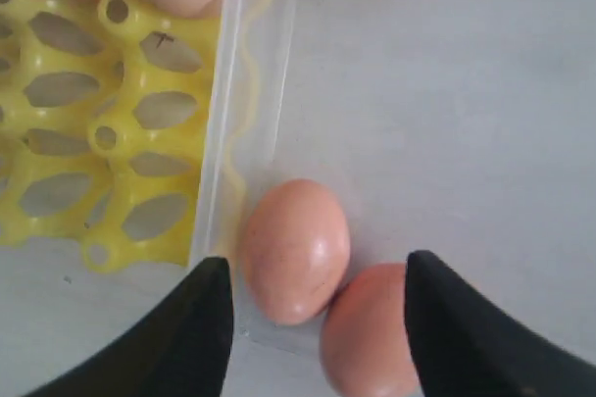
**Question:** In gripper-forward terms, how far away is the brown egg at x=294, y=252 from the tips?
1. 36 millimetres 2. 54 millimetres
**Answer:** 2. 54 millimetres

**Question:** The brown egg at x=294, y=252 sideways from the fingers: how far?
**Answer:** left: 7 millimetres

